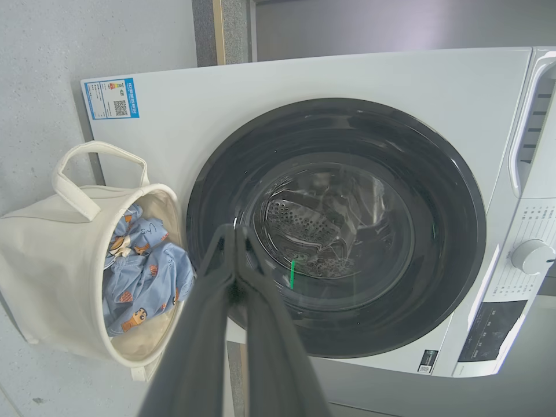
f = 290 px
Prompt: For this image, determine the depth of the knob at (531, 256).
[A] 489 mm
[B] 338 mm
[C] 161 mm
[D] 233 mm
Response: A

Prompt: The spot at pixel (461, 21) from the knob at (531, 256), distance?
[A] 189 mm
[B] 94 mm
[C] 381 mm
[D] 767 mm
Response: D

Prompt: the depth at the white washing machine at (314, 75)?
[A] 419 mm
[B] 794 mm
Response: A

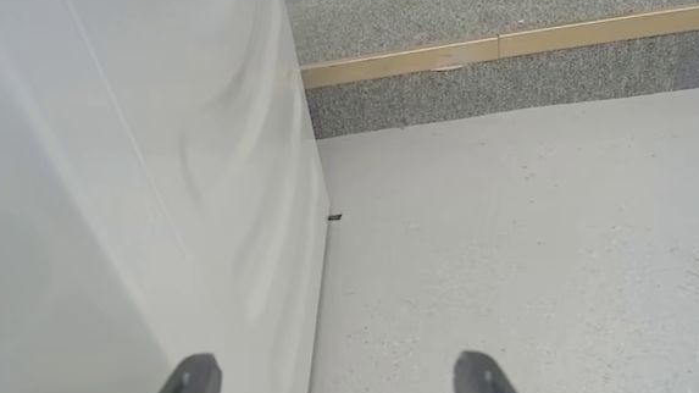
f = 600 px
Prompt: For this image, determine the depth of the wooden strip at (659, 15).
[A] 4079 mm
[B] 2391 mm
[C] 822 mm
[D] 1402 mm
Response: C

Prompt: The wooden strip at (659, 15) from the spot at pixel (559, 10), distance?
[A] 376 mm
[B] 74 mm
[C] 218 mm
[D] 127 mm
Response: D

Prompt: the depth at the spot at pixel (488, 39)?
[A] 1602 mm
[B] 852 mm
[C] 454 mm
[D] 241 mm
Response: B

